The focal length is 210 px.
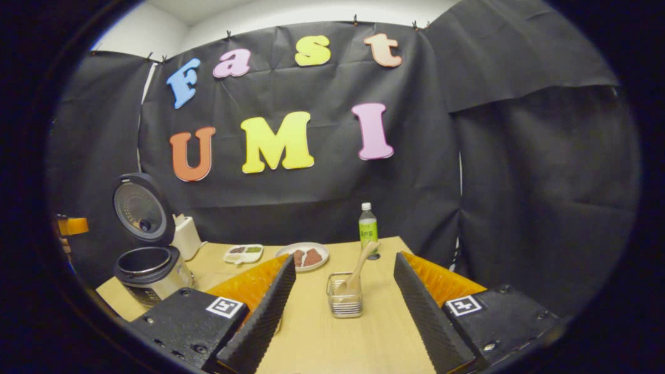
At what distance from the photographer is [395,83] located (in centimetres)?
89.3

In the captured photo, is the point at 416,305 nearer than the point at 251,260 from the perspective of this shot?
Yes

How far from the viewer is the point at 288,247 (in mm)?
770

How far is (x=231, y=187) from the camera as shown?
92.2 centimetres

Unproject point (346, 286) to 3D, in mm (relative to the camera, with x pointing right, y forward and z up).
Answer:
(30, 405, -258)

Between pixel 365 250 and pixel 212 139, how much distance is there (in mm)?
950

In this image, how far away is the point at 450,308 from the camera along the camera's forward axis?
6.3 cm

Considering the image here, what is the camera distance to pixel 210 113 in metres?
0.873

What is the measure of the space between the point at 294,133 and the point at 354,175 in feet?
1.240

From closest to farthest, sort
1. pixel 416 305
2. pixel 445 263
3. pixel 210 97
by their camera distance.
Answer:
pixel 416 305, pixel 210 97, pixel 445 263

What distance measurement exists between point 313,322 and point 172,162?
1.117 m

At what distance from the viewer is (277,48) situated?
2.901 ft

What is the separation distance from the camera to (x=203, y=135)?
2.881ft

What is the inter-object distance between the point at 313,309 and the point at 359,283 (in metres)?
0.150

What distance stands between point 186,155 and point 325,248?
910 millimetres

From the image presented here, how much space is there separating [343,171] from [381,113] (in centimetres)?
38.1

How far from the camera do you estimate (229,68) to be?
2.794ft

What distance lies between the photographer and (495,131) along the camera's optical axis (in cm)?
64.5

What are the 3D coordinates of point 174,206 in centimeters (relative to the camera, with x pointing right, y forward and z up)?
(-90.7, 87.8, -13.9)

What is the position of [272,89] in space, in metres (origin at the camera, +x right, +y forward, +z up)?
(-0.326, 0.913, 0.582)

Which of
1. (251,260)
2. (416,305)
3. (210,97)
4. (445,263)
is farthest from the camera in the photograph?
(445,263)

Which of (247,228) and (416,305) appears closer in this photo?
(416,305)

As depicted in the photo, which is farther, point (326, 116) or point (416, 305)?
point (326, 116)
